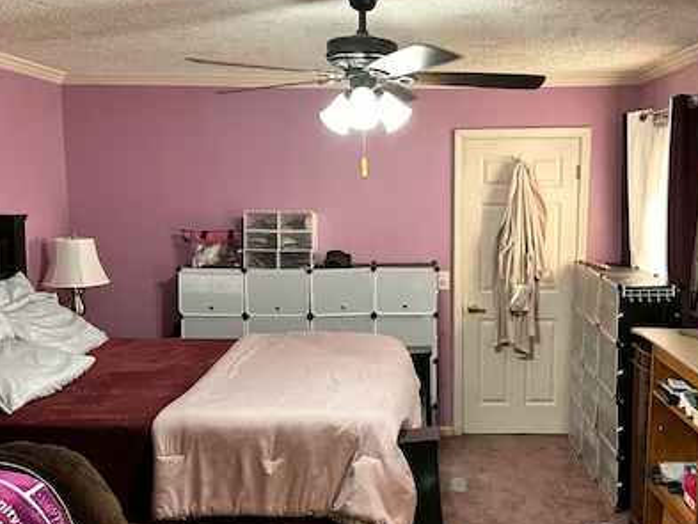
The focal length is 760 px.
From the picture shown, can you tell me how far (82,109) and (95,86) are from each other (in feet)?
0.57

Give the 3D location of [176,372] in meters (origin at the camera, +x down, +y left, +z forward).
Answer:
(0.53, 0.82, 3.70)

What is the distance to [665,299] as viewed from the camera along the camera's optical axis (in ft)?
12.3

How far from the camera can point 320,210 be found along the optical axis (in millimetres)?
5114

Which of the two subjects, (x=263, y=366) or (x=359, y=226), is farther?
(x=359, y=226)

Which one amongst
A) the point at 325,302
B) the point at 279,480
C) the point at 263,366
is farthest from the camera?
the point at 325,302

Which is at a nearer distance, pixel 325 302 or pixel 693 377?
pixel 693 377

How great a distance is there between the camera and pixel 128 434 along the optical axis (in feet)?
9.47

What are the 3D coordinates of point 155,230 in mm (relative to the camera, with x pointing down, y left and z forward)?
(-209, 1283, 5213)

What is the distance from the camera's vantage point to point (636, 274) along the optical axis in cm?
423

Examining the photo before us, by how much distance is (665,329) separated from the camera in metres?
3.40

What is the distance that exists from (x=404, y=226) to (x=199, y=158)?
1.42 m

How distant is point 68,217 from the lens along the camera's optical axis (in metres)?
5.24

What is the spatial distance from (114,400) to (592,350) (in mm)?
2651

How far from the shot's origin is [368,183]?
507 centimetres

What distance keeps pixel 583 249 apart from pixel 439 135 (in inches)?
48.1

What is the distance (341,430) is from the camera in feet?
9.07

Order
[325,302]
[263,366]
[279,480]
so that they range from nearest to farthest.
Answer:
[279,480]
[263,366]
[325,302]

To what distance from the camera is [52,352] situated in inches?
140

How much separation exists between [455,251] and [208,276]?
1616mm

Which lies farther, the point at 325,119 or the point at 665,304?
the point at 665,304

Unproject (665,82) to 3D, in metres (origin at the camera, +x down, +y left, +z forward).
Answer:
(-1.04, -1.84, 4.33)

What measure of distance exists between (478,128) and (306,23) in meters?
1.94
